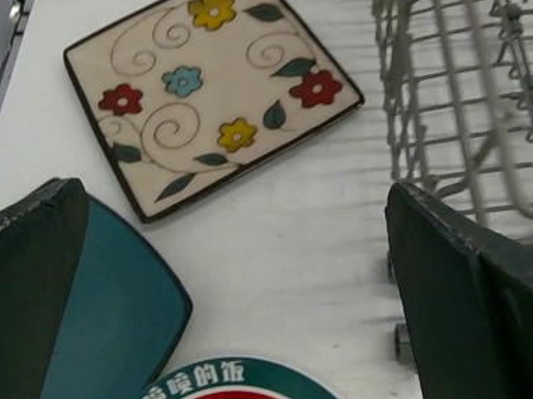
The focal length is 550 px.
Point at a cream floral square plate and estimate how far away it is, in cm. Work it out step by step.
Pixel: (209, 81)
Edges: (99, 140), (309, 29)
Size in pixels = sqrt((309 - 99)**2 + (140 - 29)**2) = 238 px
Actual size ~ 21.2 cm
Depth = focal length * actual size / size in pixels = 550 * 21.2 / 238 = 49.0 cm
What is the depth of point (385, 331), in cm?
37.8
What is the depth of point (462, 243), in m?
0.10
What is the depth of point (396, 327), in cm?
35.8
